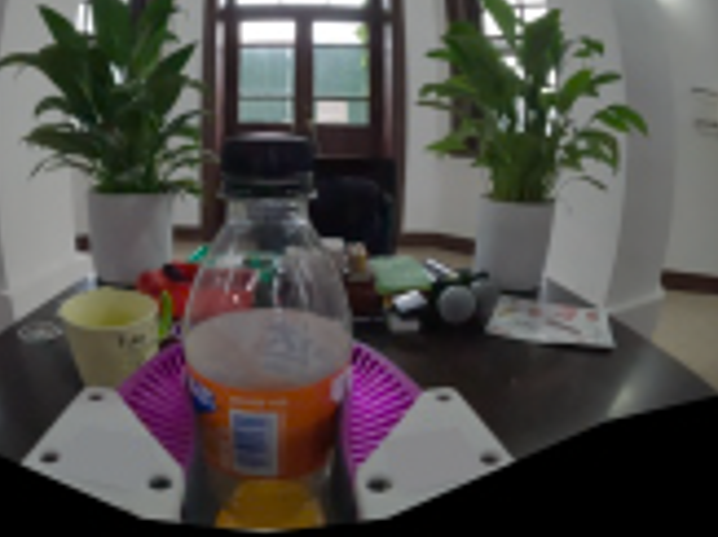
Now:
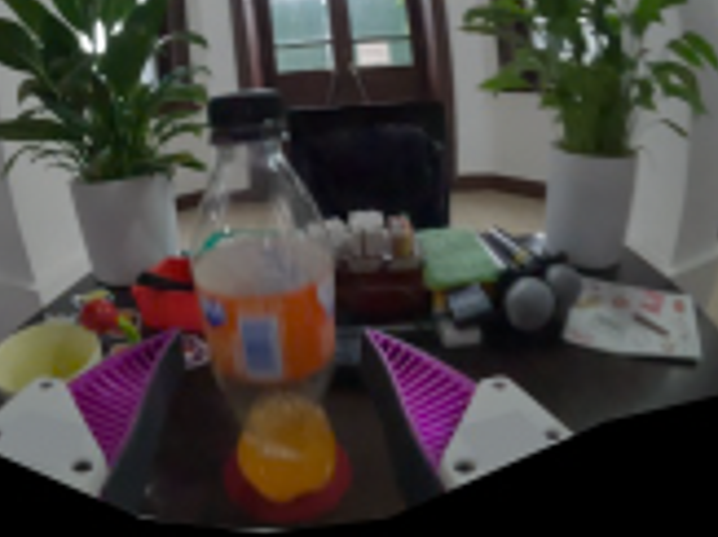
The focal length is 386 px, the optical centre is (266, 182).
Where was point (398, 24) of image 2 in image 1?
[359, 85]
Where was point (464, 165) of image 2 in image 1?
[410, 222]
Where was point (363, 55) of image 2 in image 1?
[322, 112]
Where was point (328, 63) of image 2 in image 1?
[287, 117]
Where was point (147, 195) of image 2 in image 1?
[157, 211]
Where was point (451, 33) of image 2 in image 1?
[409, 97]
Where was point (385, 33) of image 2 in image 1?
[345, 93]
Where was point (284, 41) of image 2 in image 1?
[248, 92]
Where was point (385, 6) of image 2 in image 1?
[349, 67]
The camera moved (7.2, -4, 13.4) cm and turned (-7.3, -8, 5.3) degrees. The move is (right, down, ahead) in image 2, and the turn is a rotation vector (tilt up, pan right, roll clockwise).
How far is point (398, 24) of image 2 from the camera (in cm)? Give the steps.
Same point in image 1: (359, 85)
Lens distortion: too large to triangulate
Depth by eye ≈ 316.2 cm
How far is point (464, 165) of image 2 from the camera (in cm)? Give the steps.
Same point in image 1: (410, 222)
Lens distortion: too large to triangulate
Depth by eye ≈ 304.1 cm
